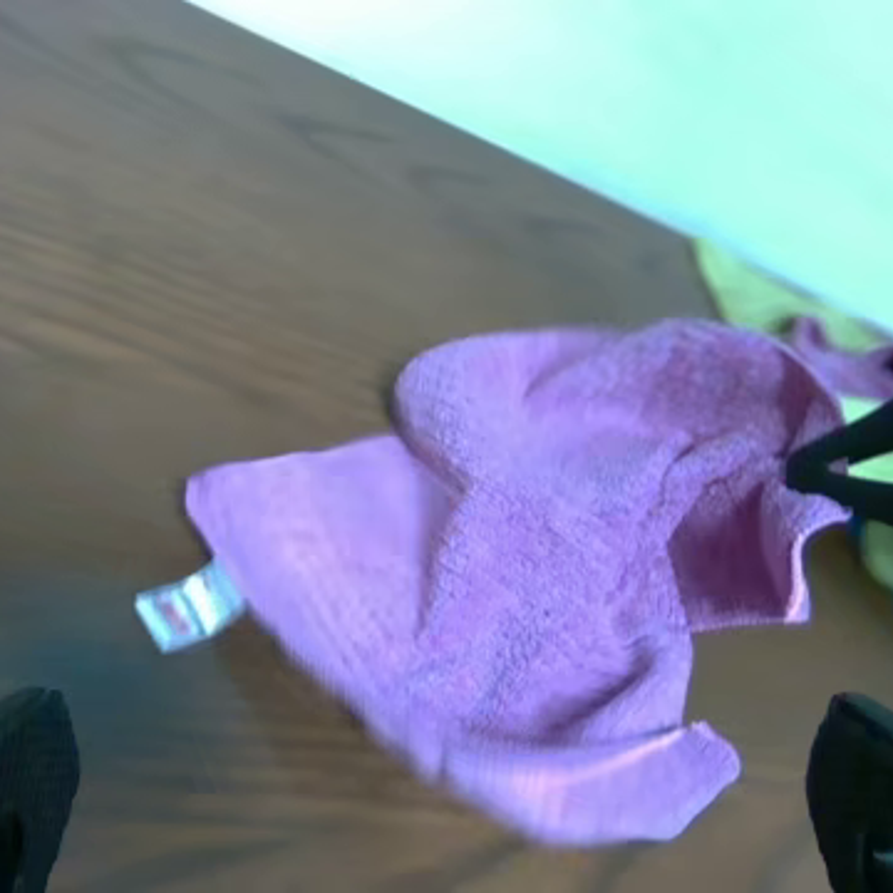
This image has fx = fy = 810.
L/R of the purple cloth at (482, 559) w.r.t. gripper:
Right.
forward gap from fingertips along the tool axis to the purple cloth at (482, 559):
22.4 cm.
